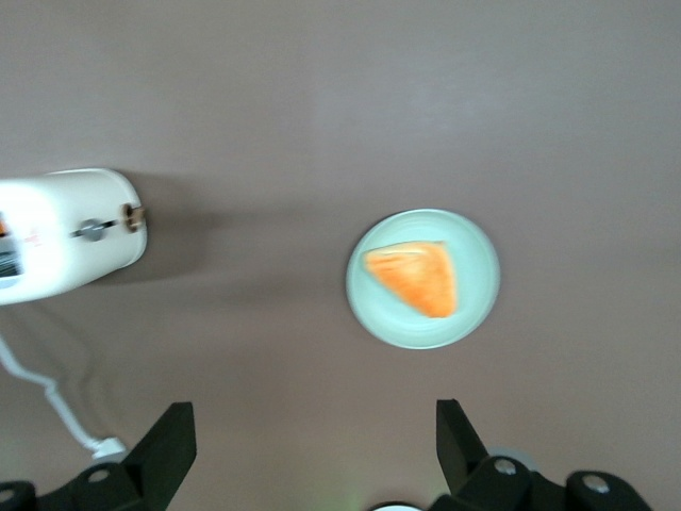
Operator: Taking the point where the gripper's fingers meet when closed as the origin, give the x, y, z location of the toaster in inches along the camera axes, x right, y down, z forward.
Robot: -10.9, -3.0, 10.2
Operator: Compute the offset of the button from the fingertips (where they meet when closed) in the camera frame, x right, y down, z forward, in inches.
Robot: -10.0, -3.2, 10.8
